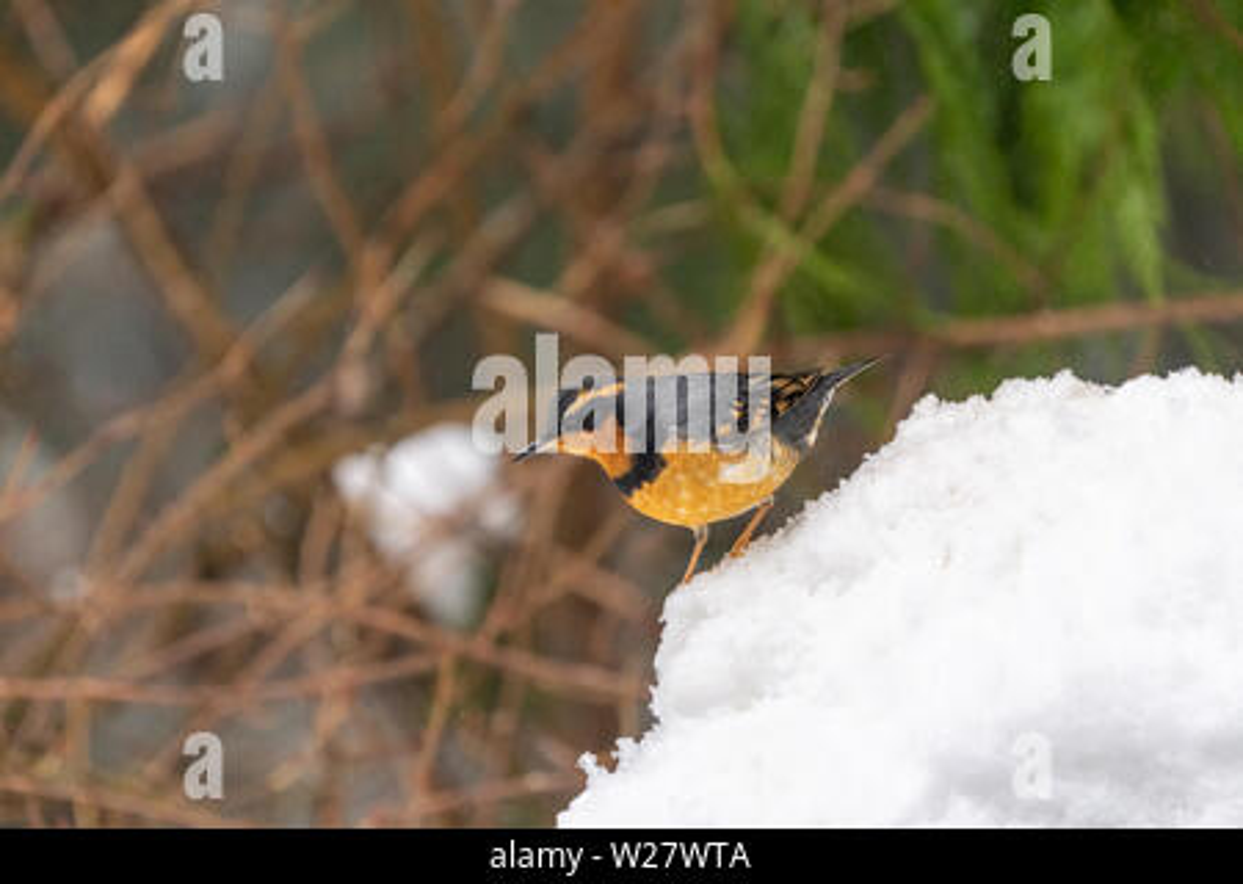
Of the bird @ (697,440) and the spot at (1017,617), the one with the larger depth is the bird @ (697,440).
In camera coordinates, the spot at (1136,606) has a depth of 106 centimeters.
The depth at the spot at (1216,611) is 106 centimeters.
The distance between the lens and the spot at (854,689) is 108 centimeters.
